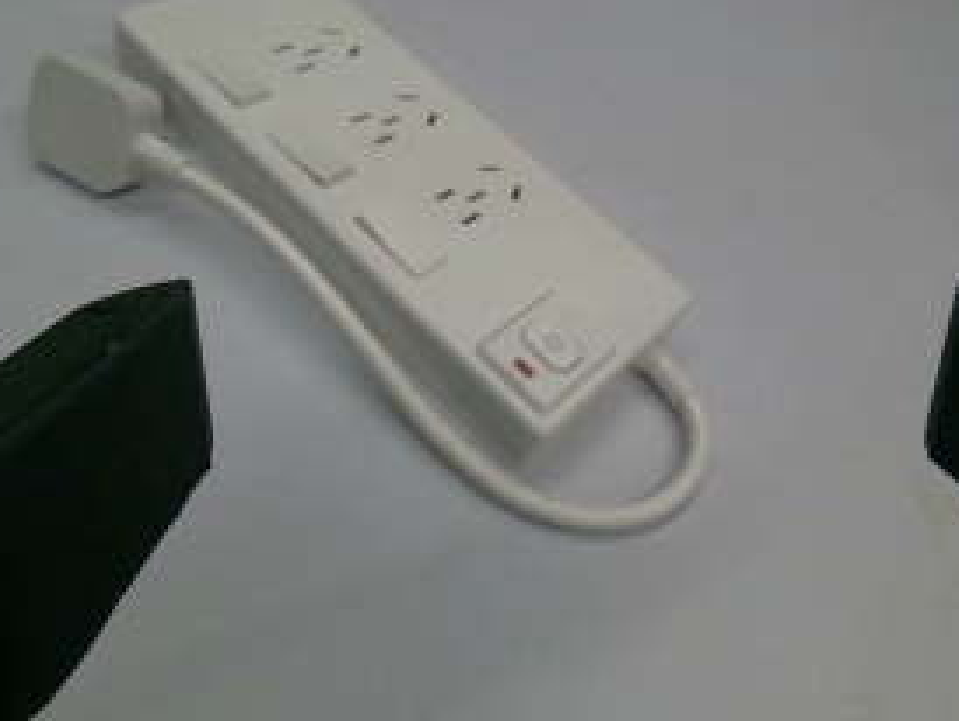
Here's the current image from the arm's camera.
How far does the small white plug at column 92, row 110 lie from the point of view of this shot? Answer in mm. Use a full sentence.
The distance between the lens and the small white plug at column 92, row 110 is 233 millimetres.
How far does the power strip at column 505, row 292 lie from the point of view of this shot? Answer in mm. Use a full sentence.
The distance between the lens and the power strip at column 505, row 292 is 240 millimetres.
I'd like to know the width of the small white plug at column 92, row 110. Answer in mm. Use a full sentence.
The small white plug at column 92, row 110 measures 38 millimetres across.
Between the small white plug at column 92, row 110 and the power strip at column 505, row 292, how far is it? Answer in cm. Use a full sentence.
The distance separating the power strip at column 505, row 292 and the small white plug at column 92, row 110 is roughly 13.9 centimetres.
